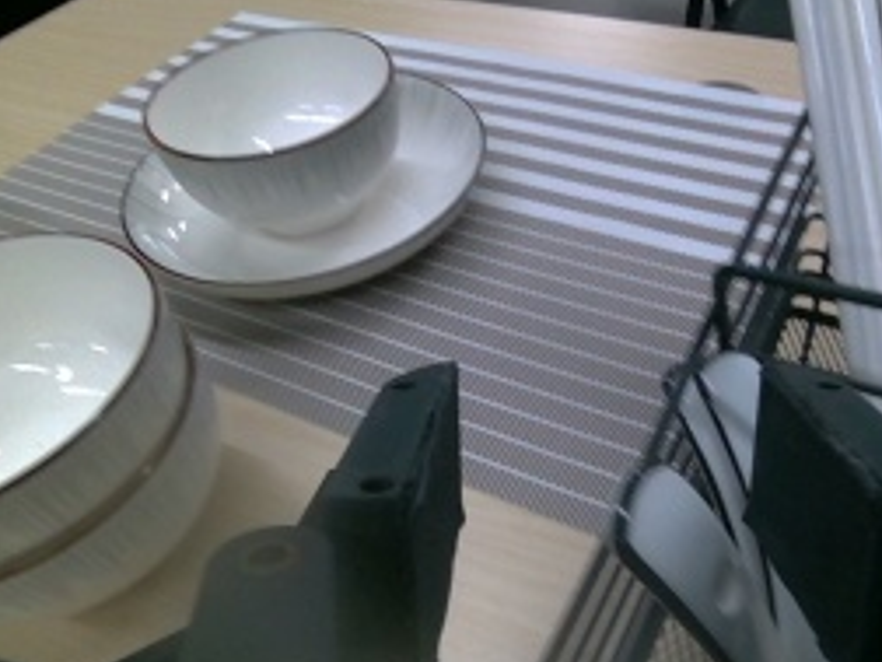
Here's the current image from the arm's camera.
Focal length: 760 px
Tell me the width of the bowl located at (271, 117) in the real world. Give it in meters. Approximately 0.112 meters.
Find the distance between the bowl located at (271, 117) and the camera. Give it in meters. Depth: 0.384 meters.
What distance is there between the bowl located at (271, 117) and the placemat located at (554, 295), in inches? Around 6.9 inches, point to point.
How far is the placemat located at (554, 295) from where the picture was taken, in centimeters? Depth: 34.7 centimeters.
